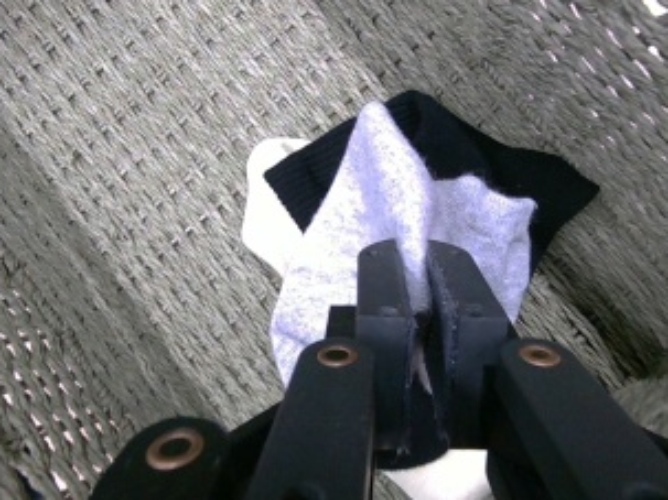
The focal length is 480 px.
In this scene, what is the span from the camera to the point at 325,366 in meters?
0.070

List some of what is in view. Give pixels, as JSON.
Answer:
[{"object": "grey sock", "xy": [375, 219]}]

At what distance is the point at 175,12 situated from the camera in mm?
259

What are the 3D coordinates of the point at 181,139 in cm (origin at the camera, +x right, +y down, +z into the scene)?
(-7.8, -5.7, 25.3)

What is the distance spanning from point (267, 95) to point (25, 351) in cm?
16.5

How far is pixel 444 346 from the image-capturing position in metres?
0.082

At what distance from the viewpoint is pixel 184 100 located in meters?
0.254

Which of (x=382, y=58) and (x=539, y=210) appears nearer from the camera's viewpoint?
(x=539, y=210)

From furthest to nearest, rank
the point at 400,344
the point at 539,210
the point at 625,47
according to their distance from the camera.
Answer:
1. the point at 539,210
2. the point at 625,47
3. the point at 400,344

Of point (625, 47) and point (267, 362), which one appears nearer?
point (625, 47)

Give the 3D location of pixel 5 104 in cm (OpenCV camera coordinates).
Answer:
(-17.7, -7.9, 27.1)

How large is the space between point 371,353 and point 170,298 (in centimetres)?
19.6

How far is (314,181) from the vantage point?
208 mm

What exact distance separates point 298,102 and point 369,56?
4.2 cm

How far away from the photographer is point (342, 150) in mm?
212

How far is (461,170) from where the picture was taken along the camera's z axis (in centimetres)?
20.1

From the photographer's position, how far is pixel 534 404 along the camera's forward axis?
2.34 inches

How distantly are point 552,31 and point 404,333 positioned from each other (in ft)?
0.471
